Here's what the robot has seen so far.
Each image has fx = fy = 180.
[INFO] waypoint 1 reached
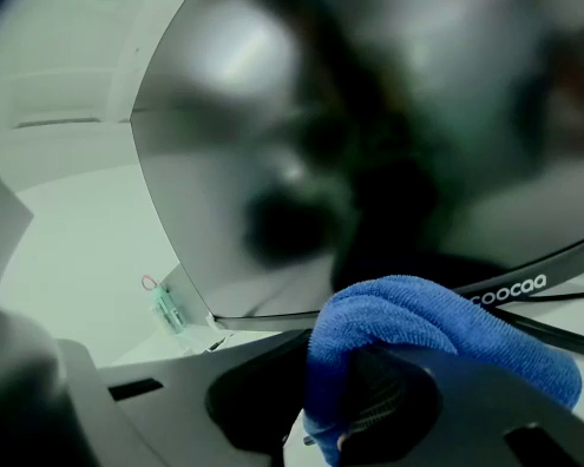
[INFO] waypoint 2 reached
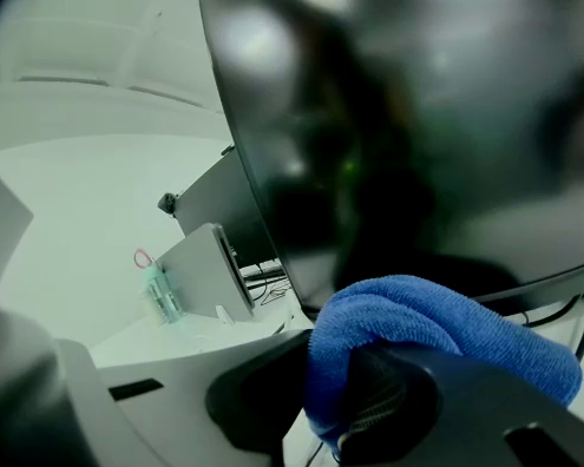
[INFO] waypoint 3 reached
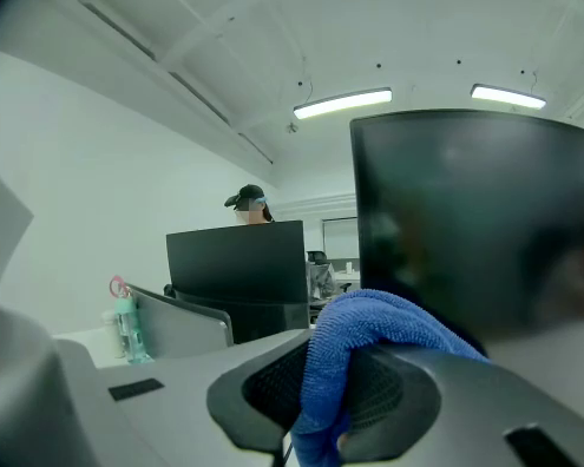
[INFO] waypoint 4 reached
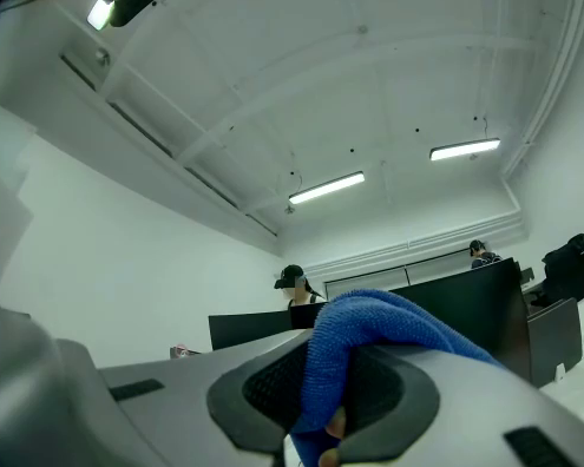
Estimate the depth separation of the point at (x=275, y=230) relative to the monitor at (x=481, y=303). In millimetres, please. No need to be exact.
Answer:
Approximately 4226 millimeters.
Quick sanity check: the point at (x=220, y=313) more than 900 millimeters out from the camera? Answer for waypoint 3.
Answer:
No
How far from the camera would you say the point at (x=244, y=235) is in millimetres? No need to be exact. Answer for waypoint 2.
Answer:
Somewhere near 604 millimeters.
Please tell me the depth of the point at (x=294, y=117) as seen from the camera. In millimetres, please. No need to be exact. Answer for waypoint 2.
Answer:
93 millimeters, roughly.
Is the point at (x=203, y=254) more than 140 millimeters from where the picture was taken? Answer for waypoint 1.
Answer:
Yes
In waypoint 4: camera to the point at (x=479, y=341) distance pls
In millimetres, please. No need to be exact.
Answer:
The point at (x=479, y=341) sits about 214 millimeters away.
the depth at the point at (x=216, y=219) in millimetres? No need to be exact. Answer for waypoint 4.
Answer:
Approximately 3044 millimeters.
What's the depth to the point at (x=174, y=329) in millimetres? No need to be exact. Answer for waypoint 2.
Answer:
I'd say 568 millimeters.
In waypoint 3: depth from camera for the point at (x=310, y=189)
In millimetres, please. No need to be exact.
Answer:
That's 3357 millimeters.
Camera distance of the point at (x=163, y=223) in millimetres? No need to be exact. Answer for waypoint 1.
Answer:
Depth: 215 millimeters.
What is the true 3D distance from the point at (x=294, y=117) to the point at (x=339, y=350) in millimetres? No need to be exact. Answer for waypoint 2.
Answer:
Somewhere around 123 millimeters.
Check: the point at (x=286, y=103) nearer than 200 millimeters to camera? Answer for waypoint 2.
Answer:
Yes
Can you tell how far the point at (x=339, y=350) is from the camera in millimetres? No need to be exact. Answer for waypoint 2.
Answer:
I'd say 70 millimeters.
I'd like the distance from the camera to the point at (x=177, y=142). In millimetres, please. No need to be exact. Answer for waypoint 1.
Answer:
Around 150 millimeters.
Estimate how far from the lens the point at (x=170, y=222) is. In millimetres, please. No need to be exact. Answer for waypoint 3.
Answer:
About 1744 millimeters.
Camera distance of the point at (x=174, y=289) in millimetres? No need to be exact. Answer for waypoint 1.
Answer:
721 millimeters.
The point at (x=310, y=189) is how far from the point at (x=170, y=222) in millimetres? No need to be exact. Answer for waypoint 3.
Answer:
It's about 2388 millimeters.
